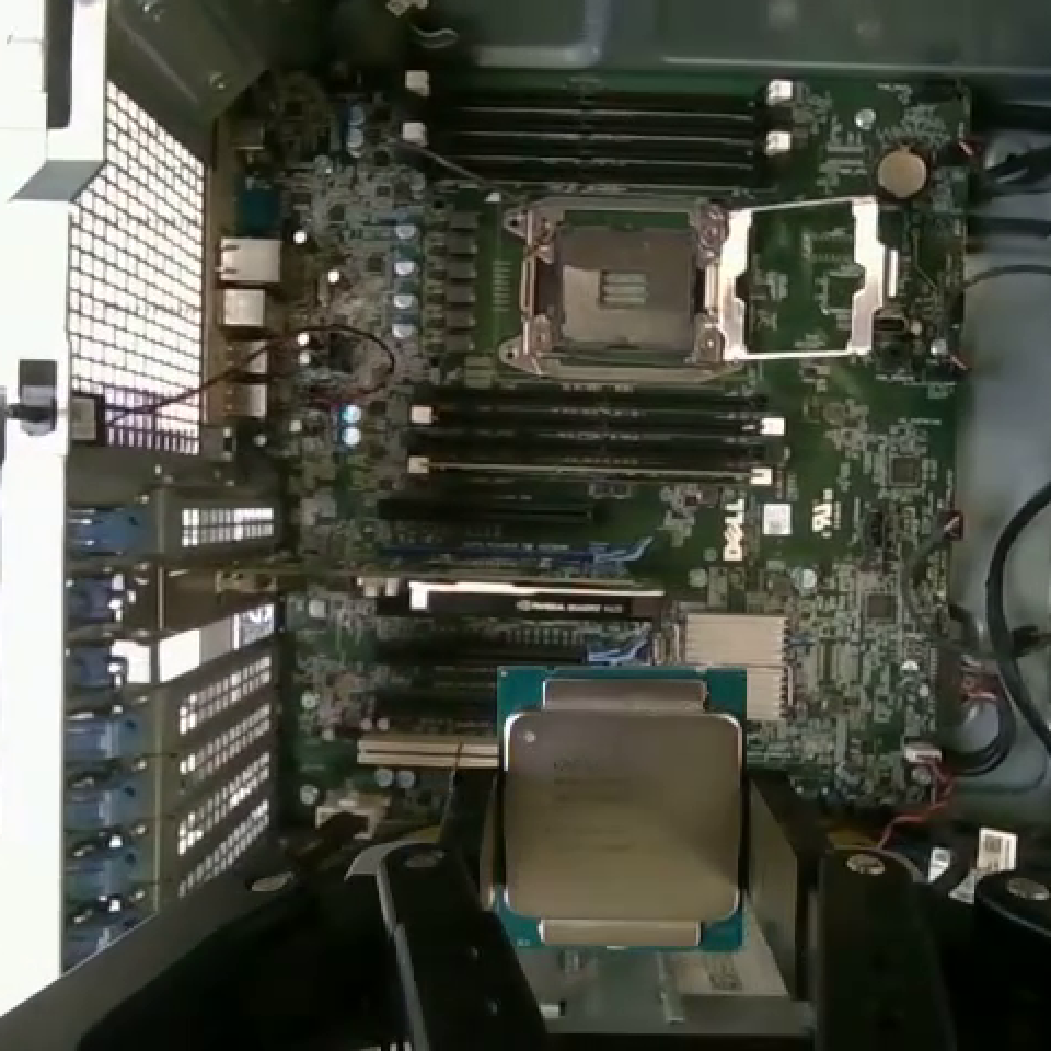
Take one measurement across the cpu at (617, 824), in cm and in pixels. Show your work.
Actual span ≈ 5.0 cm
Endpoints: (617, 671), (617, 946)
Apparent span = 946 − 671 = 275 px
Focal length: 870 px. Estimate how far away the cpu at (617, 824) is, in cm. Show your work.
Depth = focal length × actual span ÷ apparent span = 870 × 5.0 ÷ 275 = 15.8 cm
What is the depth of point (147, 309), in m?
0.290
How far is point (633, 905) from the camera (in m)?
0.157
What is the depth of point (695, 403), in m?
0.363
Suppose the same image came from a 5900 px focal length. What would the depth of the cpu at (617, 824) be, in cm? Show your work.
Depth = focal length × actual span ÷ apparent span = 5900 × 5.0 ÷ 275 = 107.3 cm
